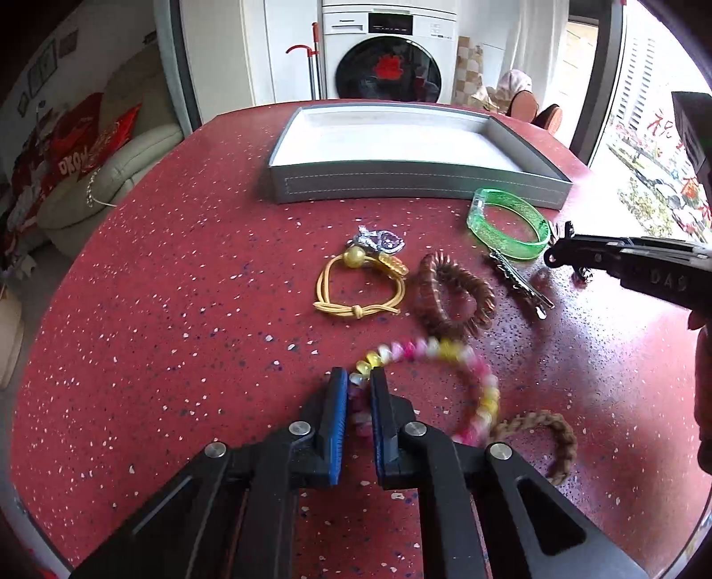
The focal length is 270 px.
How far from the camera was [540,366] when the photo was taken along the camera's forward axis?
0.427ft

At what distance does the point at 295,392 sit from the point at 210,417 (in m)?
0.05

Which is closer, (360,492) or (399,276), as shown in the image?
(360,492)

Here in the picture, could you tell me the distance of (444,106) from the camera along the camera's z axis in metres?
0.44

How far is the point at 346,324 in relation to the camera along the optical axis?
5.85 inches

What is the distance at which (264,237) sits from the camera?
19.2cm

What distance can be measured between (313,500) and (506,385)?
11.1 centimetres

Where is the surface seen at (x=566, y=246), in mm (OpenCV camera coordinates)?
(140, -39, 144)

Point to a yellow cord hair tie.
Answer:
(356, 290)

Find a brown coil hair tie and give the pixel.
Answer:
(454,299)

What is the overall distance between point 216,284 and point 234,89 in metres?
1.09

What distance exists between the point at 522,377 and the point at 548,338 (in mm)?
36

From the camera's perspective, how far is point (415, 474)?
6.5cm

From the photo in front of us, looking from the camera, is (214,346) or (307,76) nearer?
(214,346)

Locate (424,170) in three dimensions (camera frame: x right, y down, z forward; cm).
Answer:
(5.2, -10.7, 19.5)

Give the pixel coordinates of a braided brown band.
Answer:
(552,446)

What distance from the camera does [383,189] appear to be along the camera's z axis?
21.0 cm

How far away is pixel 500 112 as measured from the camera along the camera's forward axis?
774 mm

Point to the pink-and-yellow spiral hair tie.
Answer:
(445, 352)

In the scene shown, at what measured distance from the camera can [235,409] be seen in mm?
120

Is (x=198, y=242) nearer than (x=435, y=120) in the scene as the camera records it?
Yes
